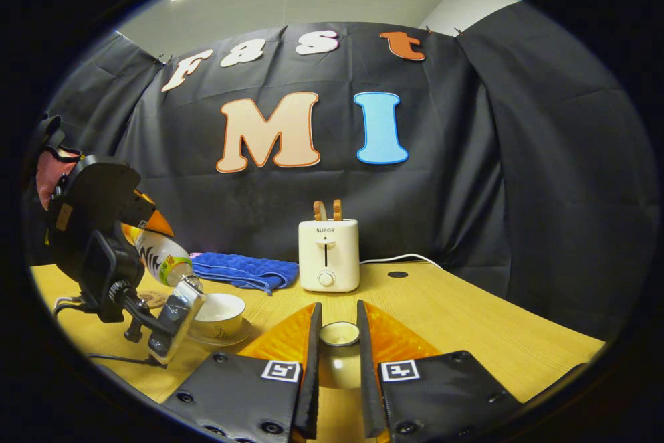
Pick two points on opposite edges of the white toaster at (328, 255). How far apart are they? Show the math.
Physical size ≈ 13.6 cm
Opposite edges: (299, 256), (358, 255)
Apparent size = sqrt((358 - 299)^2 + (256 - 255)^2) = 59 px
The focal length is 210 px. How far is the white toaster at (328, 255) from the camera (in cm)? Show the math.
Depth = focal length * physical size / apparent size = 210 * 13.6 / 59 = 48.4 cm
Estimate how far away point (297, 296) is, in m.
0.438
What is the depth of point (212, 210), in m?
0.739
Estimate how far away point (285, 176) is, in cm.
71.6
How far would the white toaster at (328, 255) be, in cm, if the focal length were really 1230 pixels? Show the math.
Depth = focal length * physical size / apparent size = 1230 * 13.6 / 59 = 283.5 cm
